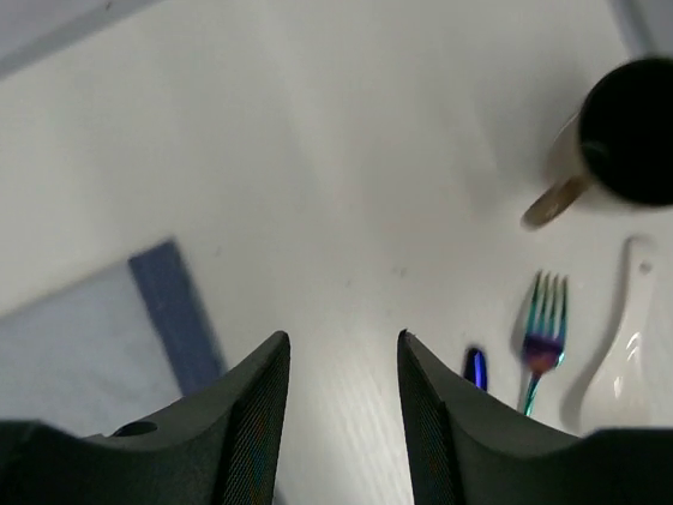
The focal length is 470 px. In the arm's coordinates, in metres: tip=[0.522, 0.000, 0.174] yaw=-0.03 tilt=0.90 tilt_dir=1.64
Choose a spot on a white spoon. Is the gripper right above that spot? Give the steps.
White spoon: pixel (619, 353)
Where the gripper would land: (377, 312)
Error right in the image ≈ 0.146 m
Error up in the image ≈ -0.024 m
Image right, in the arm's axes = (cos(yaw), sin(yaw)) = (cos(-0.03), sin(-0.03)) = (1.000, -0.030)
Image up, in the arm's axes = (-sin(yaw), cos(yaw)) = (0.030, 1.000)
Move = error right × image right + error up × image up = 0.146 × (1.000, -0.030) + (-0.024) × (0.030, 1.000) = (0.145, -0.028) m
Target = tip + move = (0.522, 0.000) + (0.145, -0.028) = (0.667, -0.028) m
Distance to move = √(0.145² + (-0.028)²) = 0.148 m
Lined up (within 0.02 m)? 0.148 ≥ 0.02, so no
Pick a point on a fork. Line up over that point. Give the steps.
Fork: pixel (541, 335)
Where the gripper would land: (377, 312)
Error right in the image ≈ 0.099 m
Error up in the image ≈ -0.013 m
Image right, in the arm's axes = (cos(yaw), sin(yaw)) = (cos(-0.03), sin(-0.03)) = (1.000, -0.030)
Image up, in the arm's axes = (-sin(yaw), cos(yaw)) = (0.030, 1.000)
Move = error right × image right + error up × image up = 0.099 × (1.000, -0.030) + (-0.013) × (0.030, 1.000) = (0.099, -0.016) m
Target = tip + move = (0.522, 0.000) + (0.099, -0.016) = (0.621, -0.016) m
Distance to move = √(0.099² + (-0.016)²) = 0.100 m
Lined up before moving (within 0.02 m)? 0.100 ≥ 0.02, so no
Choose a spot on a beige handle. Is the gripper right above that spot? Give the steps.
Beige handle: pixel (556, 202)
Where the gripper would land: (377, 312)
Error right in the image ≈ 0.089 m
Error up in the image ≈ 0.056 m
Image right, in the arm's axes = (cos(yaw), sin(yaw)) = (cos(-0.03), sin(-0.03)) = (1.000, -0.030)
Image up, in the arm's axes = (-sin(yaw), cos(yaw)) = (0.030, 1.000)
Move = error right × image right + error up × image up = 0.089 × (1.000, -0.030) + 0.056 × (0.030, 1.000) = (0.091, 0.053) m
Target = tip + move = (0.522, 0.000) + (0.091, 0.053) = (0.613, 0.053) m
Distance to move = √(0.091² + 0.053²) = 0.105 m
Lined up (within 0.02 m)? 0.105 ≥ 0.02, so no
